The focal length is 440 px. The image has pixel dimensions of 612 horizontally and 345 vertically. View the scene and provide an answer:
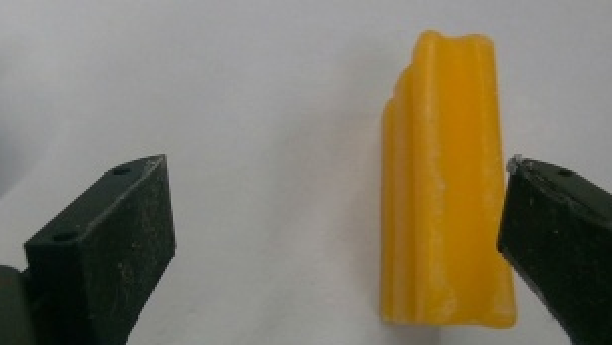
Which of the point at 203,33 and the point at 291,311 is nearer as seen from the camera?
the point at 291,311

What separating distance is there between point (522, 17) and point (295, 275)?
0.20 metres

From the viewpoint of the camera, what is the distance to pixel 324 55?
9.50 inches

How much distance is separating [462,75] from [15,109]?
0.21 meters

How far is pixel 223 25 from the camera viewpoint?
0.24 metres

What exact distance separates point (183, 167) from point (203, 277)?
5.6 centimetres

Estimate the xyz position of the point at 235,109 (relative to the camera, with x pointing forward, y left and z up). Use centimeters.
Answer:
(22.8, 3.6, 3.3)

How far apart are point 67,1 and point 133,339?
18.7 centimetres

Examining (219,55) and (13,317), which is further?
(219,55)

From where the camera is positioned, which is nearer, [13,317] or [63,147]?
[13,317]

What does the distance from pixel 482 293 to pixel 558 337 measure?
0.10m

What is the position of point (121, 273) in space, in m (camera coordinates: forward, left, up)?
(0.079, 0.034, -0.019)

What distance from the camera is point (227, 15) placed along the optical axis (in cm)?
24.7

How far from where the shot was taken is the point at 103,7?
0.802 ft

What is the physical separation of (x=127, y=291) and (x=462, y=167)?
0.12m

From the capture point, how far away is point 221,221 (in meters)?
0.21

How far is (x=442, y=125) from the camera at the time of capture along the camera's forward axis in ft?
0.51

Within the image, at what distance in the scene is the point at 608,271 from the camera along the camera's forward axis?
0.233ft

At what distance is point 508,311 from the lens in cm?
13.3

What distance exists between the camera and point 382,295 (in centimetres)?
19.5

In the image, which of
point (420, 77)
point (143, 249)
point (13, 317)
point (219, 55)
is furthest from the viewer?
point (219, 55)

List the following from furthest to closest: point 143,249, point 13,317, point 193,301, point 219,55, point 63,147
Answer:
point 219,55 → point 63,147 → point 193,301 → point 143,249 → point 13,317

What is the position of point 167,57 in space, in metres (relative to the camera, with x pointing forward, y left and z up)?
(0.236, 0.074, 0.062)
